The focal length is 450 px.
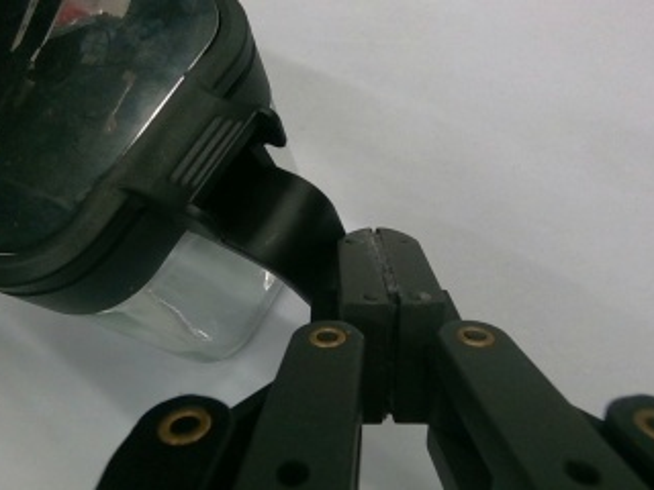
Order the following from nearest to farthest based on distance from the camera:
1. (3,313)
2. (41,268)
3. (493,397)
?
(493,397)
(41,268)
(3,313)

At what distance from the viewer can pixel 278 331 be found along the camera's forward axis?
0.15m

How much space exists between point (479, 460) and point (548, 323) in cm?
9.0

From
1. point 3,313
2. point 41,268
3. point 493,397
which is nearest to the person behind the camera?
point 493,397

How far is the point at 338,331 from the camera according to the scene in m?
0.07

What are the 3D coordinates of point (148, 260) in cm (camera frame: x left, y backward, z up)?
(3.8, -9.5, -0.3)

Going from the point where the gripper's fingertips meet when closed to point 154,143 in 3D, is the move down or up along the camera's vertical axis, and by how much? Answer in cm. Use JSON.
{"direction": "up", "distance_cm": 2.6}

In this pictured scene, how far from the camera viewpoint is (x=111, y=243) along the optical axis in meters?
0.09

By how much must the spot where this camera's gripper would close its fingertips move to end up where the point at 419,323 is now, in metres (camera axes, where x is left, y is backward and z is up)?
(-0.004, 0.035, -0.007)

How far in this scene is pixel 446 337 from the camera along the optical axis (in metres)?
0.07

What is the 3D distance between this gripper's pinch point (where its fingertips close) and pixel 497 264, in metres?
0.06

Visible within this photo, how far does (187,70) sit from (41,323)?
12.9cm

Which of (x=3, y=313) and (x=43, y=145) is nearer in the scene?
(x=43, y=145)

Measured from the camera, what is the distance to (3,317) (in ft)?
0.57

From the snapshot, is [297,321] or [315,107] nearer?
[297,321]

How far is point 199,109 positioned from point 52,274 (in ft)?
0.14

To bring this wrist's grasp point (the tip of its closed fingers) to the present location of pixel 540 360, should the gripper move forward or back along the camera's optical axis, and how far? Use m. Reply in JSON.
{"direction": "forward", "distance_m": 0.021}

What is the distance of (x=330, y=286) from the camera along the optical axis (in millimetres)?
93

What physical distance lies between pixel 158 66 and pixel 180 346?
0.313 feet

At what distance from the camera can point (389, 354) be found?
0.08 metres

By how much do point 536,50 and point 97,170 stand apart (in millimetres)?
176

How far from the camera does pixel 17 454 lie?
0.15 meters

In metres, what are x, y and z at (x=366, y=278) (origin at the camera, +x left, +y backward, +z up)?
(-0.008, -0.086, -0.007)

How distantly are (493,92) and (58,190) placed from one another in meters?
0.16

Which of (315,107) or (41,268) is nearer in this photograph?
(41,268)

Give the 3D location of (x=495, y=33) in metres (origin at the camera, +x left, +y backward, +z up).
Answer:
(-0.073, -0.189, 0.092)

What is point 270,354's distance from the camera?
0.487ft
